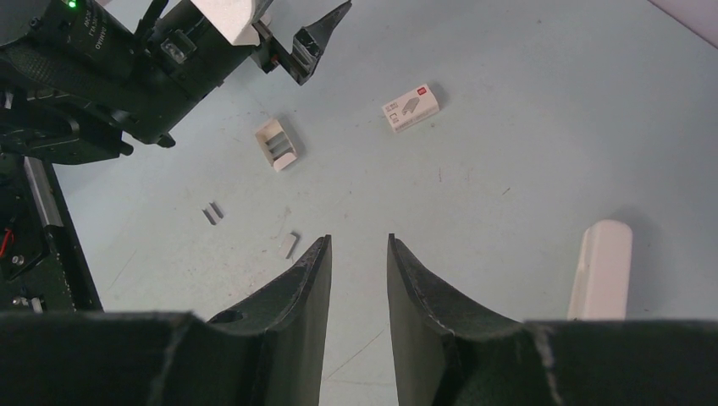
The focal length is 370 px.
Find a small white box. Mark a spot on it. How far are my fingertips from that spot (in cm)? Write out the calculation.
Where the fingertips would meet: at (358, 244), depth ~ 14.9 cm
Small white box: at (415, 106), depth ~ 38.7 cm
Forward = object depth - fingertip depth = 38.7 - 14.9 = 23.8 cm
Right of the fingertips ~ 5.8 cm
Down from the fingertips ~ -12.0 cm
Straight-line distance = sqrt(forward**2 + right**2 + down**2) = sqrt(23.8**2 + 5.8**2 + (-12.0)**2) = 27.3 cm
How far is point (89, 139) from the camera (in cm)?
26.4
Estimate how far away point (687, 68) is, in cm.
34.5
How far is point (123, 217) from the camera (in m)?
0.478
